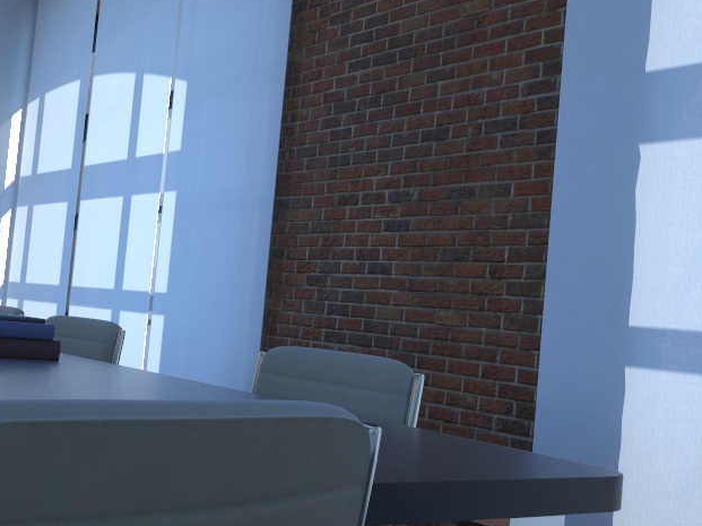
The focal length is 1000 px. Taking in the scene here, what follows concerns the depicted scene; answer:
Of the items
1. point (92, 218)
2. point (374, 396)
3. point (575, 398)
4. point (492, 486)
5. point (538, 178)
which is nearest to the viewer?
point (492, 486)

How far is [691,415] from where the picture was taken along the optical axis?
3238 mm

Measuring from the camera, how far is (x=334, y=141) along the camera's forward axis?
16.3 feet

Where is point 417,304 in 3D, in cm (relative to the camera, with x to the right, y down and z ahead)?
(29, 18, 437)

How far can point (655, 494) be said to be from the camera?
10.8 feet

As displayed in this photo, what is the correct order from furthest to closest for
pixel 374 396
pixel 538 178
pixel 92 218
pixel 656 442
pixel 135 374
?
pixel 92 218, pixel 538 178, pixel 656 442, pixel 135 374, pixel 374 396

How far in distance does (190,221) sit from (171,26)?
1345 mm

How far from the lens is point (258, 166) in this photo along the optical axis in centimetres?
532

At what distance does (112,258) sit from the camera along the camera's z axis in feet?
21.6

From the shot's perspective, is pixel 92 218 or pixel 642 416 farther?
pixel 92 218

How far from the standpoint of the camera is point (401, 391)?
218 cm

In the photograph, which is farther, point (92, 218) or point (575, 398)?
point (92, 218)

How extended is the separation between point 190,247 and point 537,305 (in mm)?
2551

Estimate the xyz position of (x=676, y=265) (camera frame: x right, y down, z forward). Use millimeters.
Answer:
(1053, 7, 3336)

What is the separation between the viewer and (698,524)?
10.4 feet

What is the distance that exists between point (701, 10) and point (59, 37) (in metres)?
5.65

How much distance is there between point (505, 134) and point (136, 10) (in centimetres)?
355

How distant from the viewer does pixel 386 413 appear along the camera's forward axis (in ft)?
7.19

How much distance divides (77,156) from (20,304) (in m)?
1.39

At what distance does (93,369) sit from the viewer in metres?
2.59

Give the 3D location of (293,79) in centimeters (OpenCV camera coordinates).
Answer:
(-31, -97, 529)

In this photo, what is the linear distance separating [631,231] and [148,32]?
4.06 meters

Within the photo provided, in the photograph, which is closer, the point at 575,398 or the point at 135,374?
the point at 135,374
